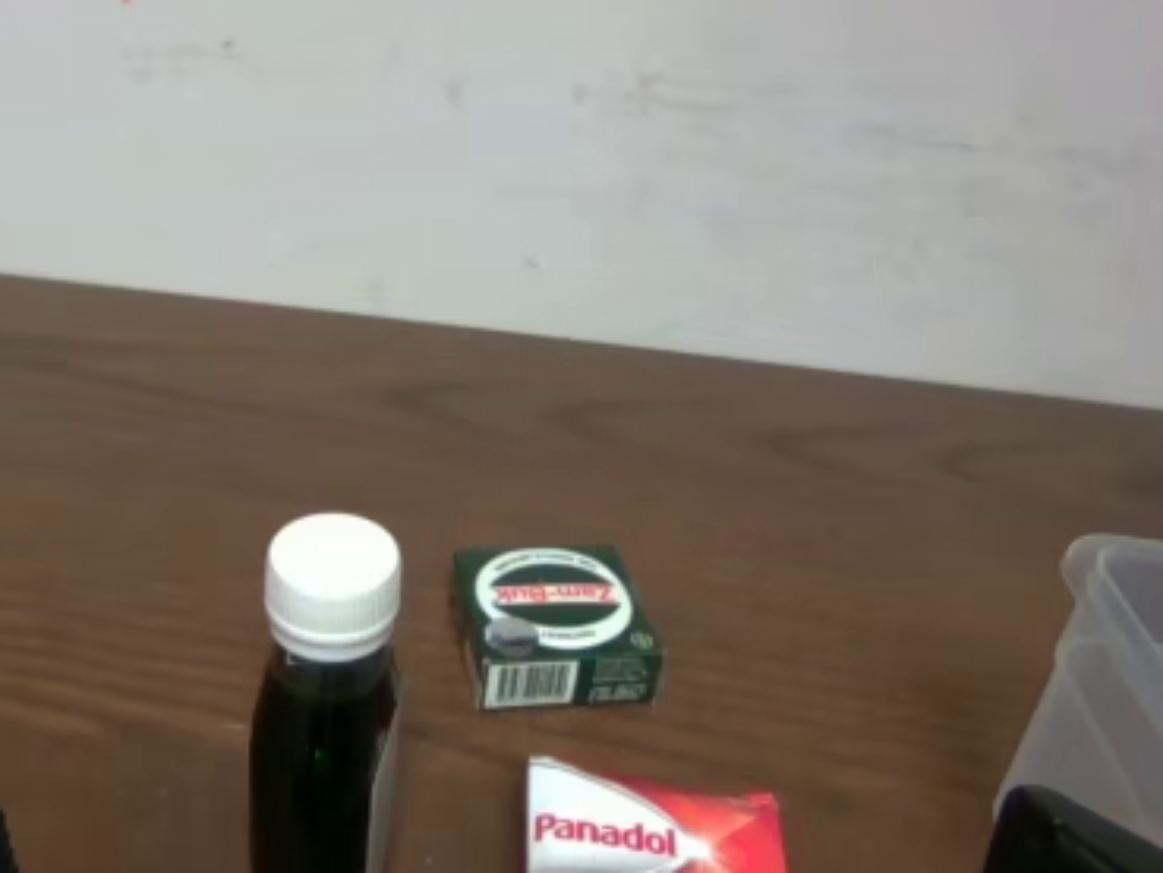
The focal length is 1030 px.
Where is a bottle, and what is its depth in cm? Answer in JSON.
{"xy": [326, 716], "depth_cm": 22.9}
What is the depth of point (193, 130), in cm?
56.2
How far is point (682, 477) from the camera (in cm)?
49.1
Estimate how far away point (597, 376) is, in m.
0.58
